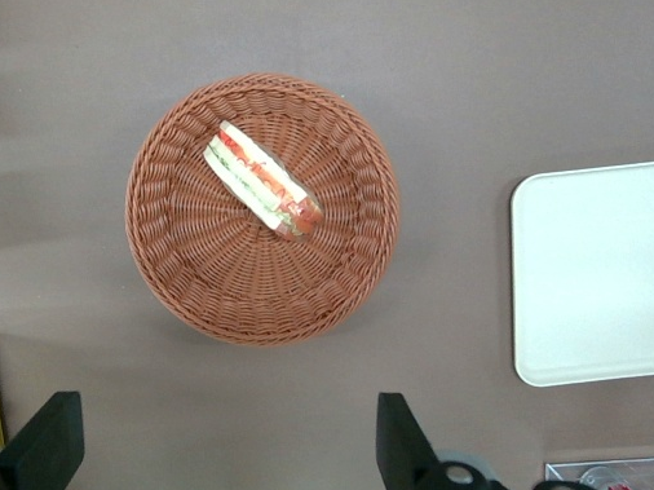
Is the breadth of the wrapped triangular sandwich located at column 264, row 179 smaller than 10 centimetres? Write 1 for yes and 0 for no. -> 1
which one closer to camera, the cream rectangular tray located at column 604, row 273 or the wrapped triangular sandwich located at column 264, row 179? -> The wrapped triangular sandwich.
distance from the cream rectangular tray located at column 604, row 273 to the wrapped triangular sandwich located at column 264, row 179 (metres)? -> 0.44 metres.
